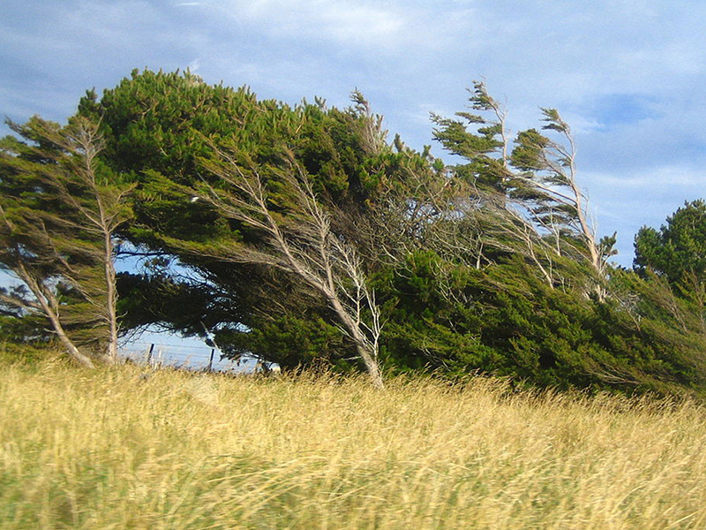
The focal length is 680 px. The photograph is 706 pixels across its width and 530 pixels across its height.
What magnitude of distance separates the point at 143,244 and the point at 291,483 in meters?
17.4

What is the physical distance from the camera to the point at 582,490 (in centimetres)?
437

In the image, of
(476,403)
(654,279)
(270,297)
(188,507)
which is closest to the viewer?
(188,507)

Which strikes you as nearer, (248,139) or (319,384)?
(319,384)

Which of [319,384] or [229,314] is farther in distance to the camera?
[229,314]

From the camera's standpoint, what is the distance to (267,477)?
153 inches

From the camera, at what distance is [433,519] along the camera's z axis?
3.62 metres

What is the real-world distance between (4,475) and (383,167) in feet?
51.8

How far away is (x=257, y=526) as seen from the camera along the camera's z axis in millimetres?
3371

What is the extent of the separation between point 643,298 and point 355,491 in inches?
485

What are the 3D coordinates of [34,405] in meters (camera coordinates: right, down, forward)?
(-2.82, 1.24, 5.99)

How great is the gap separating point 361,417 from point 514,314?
9277 millimetres

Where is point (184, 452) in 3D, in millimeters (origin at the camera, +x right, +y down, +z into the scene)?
(-1124, 1253, 4516)

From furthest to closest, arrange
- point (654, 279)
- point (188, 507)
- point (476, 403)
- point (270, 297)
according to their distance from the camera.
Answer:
point (270, 297), point (654, 279), point (476, 403), point (188, 507)

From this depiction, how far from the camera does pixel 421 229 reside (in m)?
19.2

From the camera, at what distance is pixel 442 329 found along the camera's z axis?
16.5 metres

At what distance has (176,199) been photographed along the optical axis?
18.2m

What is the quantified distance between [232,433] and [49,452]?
1.54m

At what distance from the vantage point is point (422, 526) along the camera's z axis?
3.54 m

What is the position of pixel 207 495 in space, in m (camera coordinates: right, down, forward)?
(-0.76, 1.20, 3.52)

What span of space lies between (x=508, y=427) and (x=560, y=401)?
503cm

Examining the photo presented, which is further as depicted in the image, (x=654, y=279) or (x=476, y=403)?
(x=654, y=279)

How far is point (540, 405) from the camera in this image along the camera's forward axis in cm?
1080
